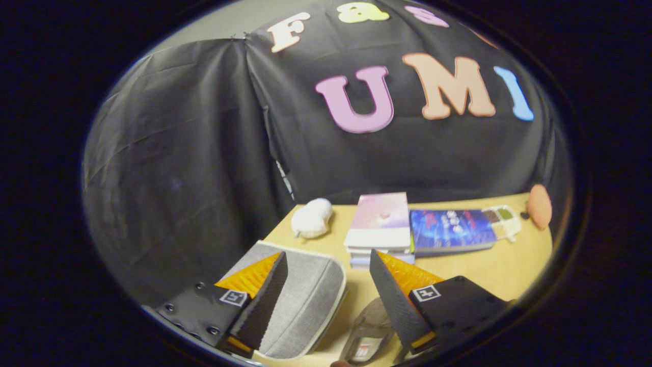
The white plush toy less wide than 8 cm? True or false?
false
Please tell me the depth of the white plush toy as seen from the camera.
57.1 cm
